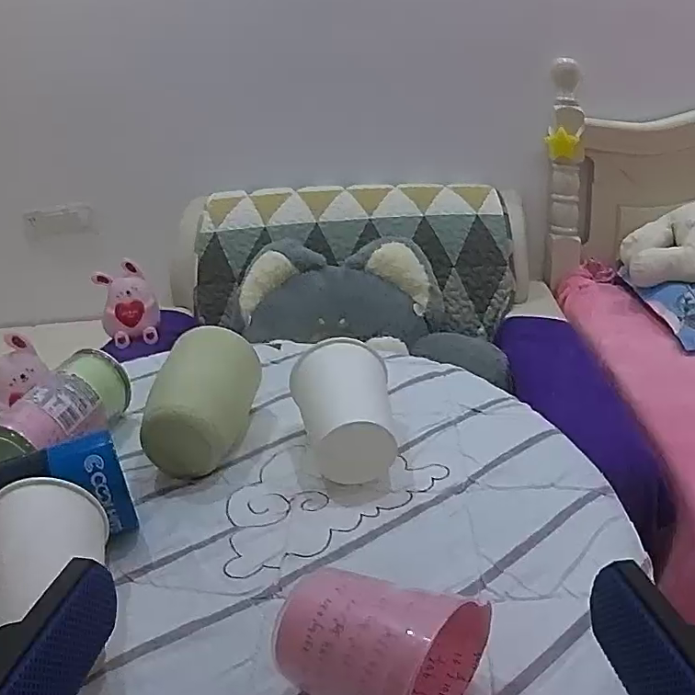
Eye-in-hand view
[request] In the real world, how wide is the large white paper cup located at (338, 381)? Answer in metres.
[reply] 0.057 metres
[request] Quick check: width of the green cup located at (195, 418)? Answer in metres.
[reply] 0.074 metres
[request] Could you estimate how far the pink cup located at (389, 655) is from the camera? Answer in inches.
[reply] 7.2 inches
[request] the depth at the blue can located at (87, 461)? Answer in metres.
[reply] 0.301 metres
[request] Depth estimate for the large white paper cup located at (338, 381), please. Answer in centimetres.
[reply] 37.3 centimetres
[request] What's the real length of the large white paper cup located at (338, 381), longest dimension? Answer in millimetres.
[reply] 104 millimetres
